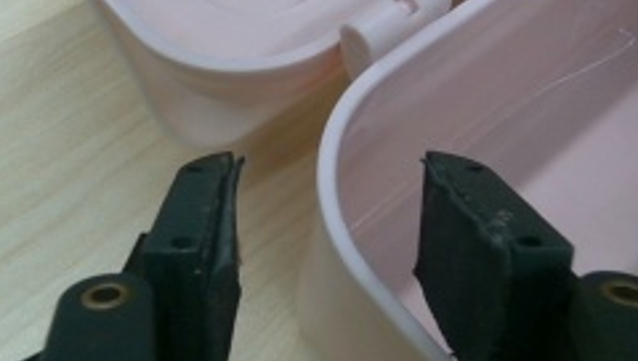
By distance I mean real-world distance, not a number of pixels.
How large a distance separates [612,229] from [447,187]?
16.6 centimetres

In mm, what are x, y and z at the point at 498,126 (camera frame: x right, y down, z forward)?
(72, -22, 236)

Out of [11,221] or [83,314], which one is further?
[11,221]

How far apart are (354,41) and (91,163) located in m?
0.15

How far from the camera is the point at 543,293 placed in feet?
0.24

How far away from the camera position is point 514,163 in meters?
0.23

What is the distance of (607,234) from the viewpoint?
0.23m

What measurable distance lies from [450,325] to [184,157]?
0.500ft

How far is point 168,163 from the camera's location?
22.0cm

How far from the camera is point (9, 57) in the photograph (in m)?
0.23

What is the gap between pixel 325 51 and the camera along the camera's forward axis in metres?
0.10

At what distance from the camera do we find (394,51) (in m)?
0.10

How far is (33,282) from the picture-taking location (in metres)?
0.20

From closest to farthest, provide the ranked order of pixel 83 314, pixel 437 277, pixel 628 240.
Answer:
pixel 83 314 → pixel 437 277 → pixel 628 240

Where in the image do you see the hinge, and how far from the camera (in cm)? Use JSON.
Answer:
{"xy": [400, 19], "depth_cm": 9.9}

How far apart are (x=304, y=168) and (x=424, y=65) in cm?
11.8

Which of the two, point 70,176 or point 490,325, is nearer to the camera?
point 490,325

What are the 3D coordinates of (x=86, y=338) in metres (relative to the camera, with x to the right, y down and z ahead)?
(-0.025, 0.017, 0.062)
